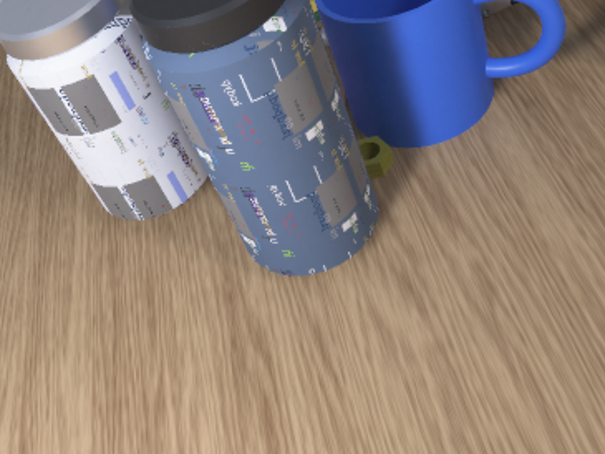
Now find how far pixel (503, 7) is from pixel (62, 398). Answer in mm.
309
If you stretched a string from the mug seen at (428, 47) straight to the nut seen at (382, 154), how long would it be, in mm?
59
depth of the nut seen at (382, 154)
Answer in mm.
398
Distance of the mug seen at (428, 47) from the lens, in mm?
364
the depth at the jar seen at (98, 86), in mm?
360
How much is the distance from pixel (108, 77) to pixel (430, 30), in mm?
145
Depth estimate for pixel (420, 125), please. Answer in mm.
397
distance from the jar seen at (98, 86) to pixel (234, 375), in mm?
142
